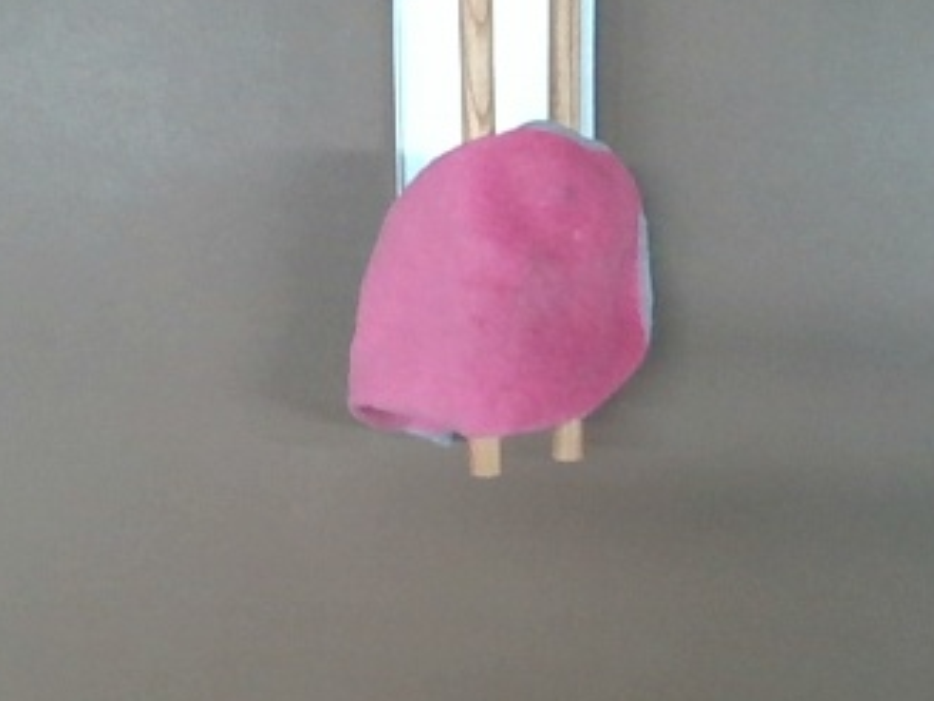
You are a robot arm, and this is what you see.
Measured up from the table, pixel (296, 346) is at 0mm.
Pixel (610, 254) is 105mm above the table.
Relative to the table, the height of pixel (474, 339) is 127mm.
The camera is 620mm above the table.
